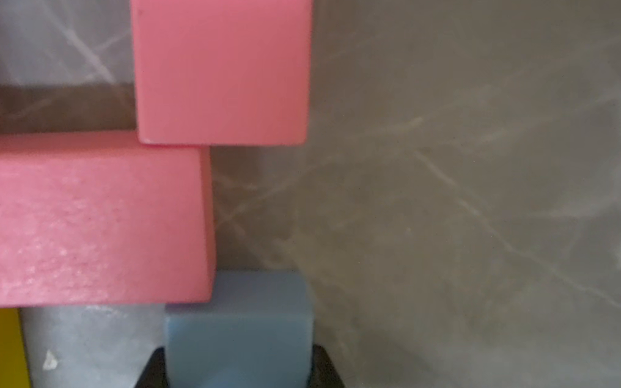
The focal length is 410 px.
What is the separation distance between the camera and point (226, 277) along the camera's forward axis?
0.296 ft

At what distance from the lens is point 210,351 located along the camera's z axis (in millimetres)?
82

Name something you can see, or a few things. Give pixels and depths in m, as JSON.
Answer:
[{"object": "pink crossbar block", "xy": [44, 222], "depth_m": 0.069}, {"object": "light blue block", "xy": [238, 317], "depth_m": 0.081}]

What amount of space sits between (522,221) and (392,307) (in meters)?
0.032

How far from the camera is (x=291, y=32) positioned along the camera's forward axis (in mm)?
64

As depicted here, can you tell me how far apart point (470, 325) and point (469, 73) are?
2.13 inches

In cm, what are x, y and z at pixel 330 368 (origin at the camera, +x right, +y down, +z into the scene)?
(0.3, 3.3, 9.3)

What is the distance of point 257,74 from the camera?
6.6 centimetres

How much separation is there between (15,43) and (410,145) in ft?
0.268

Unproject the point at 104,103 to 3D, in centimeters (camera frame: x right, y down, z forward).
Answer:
(-4.2, -1.7, 7.6)

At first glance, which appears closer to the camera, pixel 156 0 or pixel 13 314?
pixel 156 0

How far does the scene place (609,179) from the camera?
0.099 metres

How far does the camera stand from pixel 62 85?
0.242 ft

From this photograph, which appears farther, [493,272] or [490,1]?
[493,272]

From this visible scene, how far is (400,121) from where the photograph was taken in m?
0.087

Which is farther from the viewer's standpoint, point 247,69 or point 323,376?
point 323,376

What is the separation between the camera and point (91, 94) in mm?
75

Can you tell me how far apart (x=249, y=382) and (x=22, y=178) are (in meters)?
0.056
